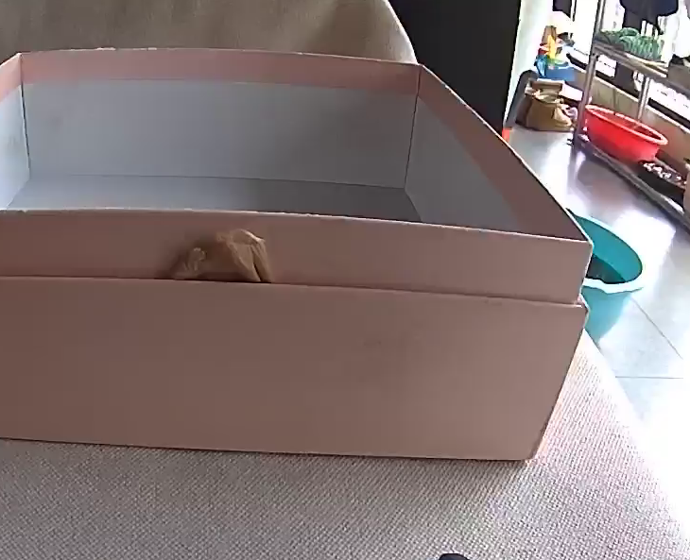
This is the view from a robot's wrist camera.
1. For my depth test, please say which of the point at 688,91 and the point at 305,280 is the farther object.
point at 688,91
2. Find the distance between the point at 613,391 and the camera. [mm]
237
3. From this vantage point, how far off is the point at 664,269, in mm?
1808
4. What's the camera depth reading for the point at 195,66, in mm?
325
